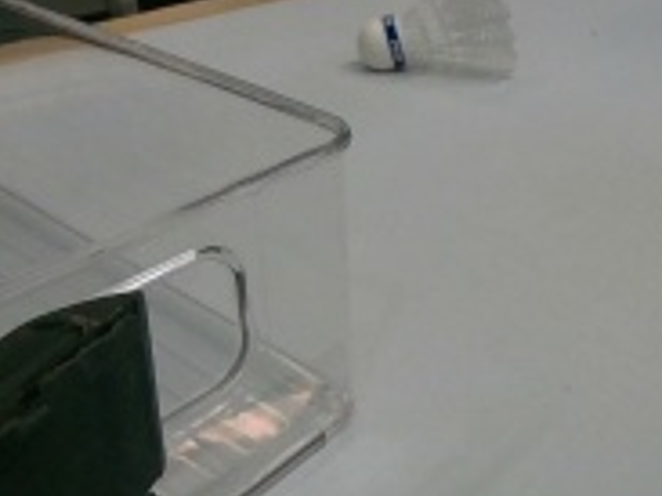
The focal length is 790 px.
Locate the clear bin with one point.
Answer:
(63,204)

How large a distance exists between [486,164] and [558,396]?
0.467ft

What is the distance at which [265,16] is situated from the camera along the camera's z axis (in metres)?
0.508

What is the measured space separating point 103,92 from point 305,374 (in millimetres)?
105

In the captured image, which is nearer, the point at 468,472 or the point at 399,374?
the point at 468,472

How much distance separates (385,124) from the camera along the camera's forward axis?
0.362 meters

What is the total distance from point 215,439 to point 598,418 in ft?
0.320

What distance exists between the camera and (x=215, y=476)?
18.1 cm

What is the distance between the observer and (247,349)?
0.164 meters

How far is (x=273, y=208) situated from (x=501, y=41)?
301 mm

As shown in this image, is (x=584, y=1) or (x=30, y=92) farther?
(x=584, y=1)

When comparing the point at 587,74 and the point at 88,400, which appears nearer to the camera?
the point at 88,400

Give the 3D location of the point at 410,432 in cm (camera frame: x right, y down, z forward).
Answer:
(2.1, 4.7, 19.7)

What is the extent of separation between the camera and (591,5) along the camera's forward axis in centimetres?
51.8

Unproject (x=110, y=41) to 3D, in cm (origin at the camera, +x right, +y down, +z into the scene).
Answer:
(-5.6, -5.3, 22.0)

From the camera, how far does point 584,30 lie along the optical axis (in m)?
0.471

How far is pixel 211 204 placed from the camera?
143 mm

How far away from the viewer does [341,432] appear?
0.651 feet
